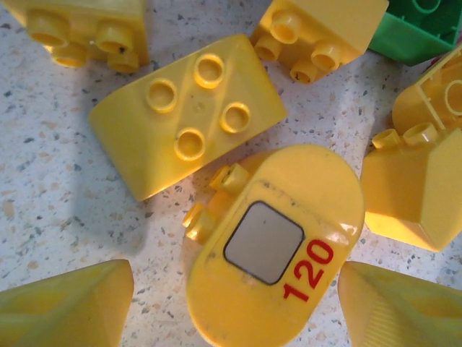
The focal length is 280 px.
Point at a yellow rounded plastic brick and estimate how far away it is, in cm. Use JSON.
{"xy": [278, 229], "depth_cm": 7.7}
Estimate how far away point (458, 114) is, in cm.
10.4
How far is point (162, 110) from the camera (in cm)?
8.1
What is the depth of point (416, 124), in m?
0.107
